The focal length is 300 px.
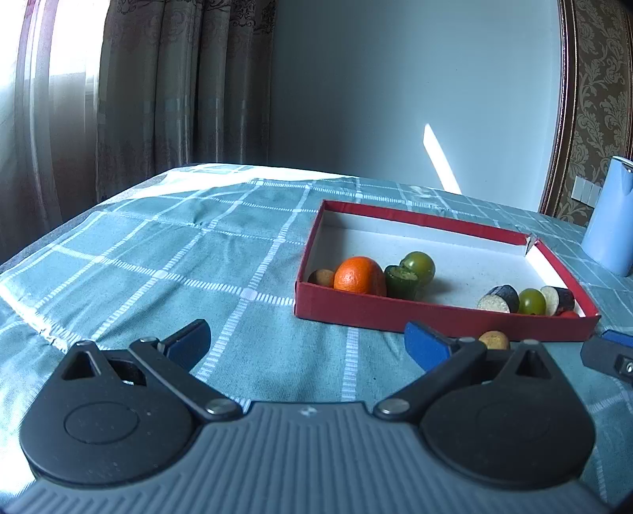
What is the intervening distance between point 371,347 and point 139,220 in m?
0.318

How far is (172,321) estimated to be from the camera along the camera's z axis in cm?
19.7

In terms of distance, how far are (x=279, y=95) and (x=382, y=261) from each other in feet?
3.700

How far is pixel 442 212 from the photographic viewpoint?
1.543ft

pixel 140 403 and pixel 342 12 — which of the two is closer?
pixel 140 403

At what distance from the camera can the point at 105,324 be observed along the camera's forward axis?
17.7 centimetres

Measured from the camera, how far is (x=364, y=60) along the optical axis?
3.207 ft

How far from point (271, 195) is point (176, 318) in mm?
297

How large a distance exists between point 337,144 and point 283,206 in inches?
33.57

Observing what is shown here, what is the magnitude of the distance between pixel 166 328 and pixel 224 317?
0.044 m

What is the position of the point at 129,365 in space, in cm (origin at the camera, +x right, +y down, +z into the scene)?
(-5.8, 3.8, 7.9)

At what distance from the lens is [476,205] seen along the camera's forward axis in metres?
0.569

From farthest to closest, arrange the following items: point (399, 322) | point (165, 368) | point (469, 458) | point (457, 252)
point (457, 252) > point (399, 322) > point (165, 368) > point (469, 458)

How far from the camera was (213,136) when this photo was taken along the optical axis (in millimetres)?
922

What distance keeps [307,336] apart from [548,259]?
33.3cm

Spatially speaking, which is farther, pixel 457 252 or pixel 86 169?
pixel 86 169

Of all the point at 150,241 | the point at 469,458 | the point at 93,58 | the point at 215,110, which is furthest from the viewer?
the point at 215,110

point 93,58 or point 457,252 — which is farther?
point 93,58

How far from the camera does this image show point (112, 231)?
31.2 centimetres

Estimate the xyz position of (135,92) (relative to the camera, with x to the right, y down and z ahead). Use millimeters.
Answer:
(-494, -454, 644)

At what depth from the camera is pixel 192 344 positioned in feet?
0.364

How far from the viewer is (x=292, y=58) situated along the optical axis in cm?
107.4

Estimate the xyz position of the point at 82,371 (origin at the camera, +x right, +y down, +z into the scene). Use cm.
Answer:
(-7.4, 4.0, 7.0)
